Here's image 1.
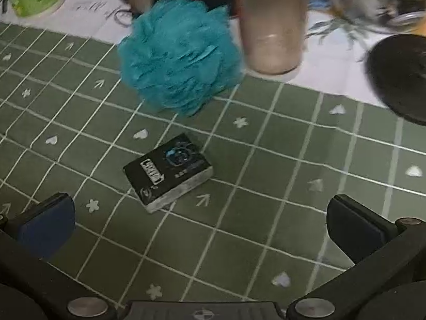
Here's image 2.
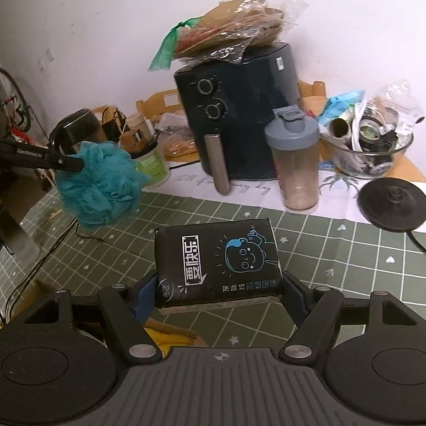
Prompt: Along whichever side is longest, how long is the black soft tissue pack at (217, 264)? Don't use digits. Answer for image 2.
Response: six centimetres

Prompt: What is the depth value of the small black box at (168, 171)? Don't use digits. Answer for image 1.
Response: thirty-five centimetres

